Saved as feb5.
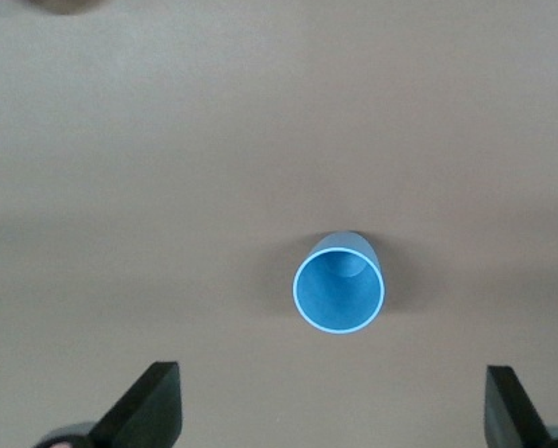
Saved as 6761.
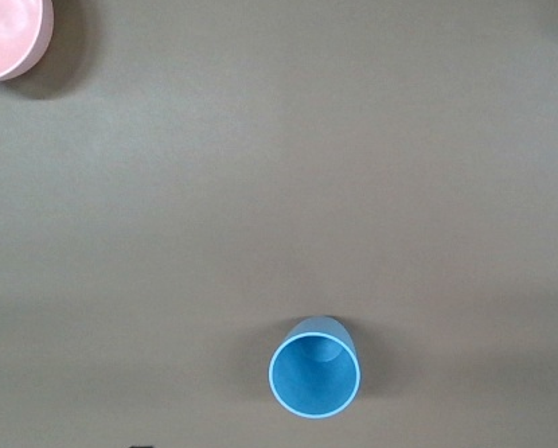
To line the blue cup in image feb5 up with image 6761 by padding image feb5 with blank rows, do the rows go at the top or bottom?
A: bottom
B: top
B: top
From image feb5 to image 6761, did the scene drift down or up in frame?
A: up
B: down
B: down
